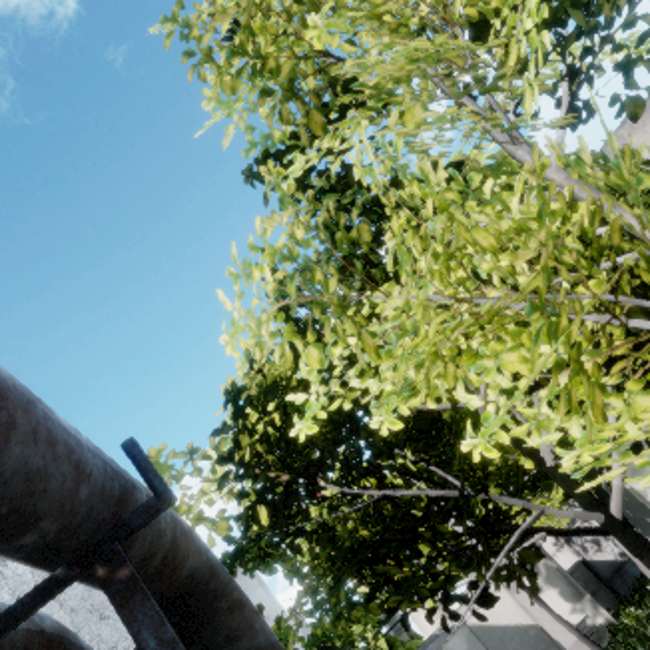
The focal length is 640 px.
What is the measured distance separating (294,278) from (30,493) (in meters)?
1.45

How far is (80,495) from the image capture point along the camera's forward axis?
2545mm

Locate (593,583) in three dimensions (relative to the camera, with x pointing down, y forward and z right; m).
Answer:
(9.65, 23.60, 10.00)

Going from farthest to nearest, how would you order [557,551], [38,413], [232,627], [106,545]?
1. [557,551]
2. [232,627]
3. [106,545]
4. [38,413]

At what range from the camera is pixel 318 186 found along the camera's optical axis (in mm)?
6502

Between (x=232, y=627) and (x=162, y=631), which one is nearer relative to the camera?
(x=162, y=631)

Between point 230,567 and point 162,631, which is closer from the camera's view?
point 162,631

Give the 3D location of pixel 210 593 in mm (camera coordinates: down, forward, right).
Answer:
(1751, 4121, -749)

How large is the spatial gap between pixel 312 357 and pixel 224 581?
1.66m

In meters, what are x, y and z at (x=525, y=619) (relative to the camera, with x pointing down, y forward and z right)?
(9.24, 19.81, 6.28)

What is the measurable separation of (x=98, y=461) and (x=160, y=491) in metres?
0.32

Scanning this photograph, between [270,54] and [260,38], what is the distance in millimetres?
382

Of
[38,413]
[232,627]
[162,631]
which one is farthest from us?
[232,627]

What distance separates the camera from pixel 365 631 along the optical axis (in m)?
30.6

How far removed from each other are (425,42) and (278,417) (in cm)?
494

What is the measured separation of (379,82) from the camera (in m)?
4.47

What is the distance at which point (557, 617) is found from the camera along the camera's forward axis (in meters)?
12.4

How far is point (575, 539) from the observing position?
80.2 feet

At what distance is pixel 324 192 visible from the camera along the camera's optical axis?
21.1 feet

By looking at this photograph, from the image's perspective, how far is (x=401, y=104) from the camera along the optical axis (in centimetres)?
484

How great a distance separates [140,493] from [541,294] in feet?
7.28

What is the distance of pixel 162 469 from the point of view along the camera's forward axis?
6.36 metres
